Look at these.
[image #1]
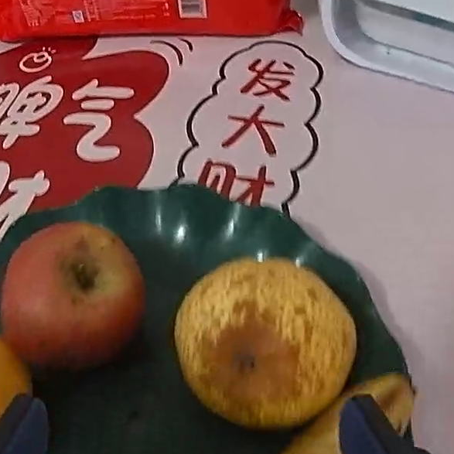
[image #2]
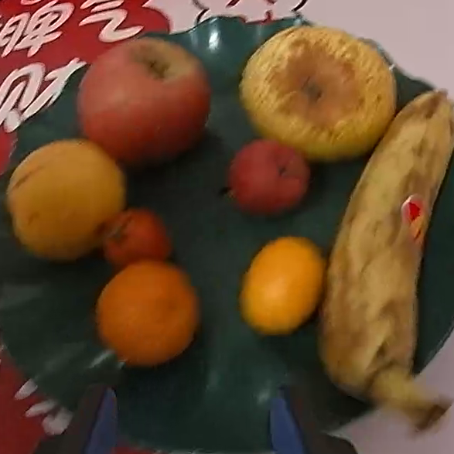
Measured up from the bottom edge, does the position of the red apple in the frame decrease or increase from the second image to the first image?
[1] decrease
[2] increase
[1]
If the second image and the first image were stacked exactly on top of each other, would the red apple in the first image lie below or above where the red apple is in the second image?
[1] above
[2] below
[2]
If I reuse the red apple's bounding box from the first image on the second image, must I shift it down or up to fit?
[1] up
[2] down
[1]
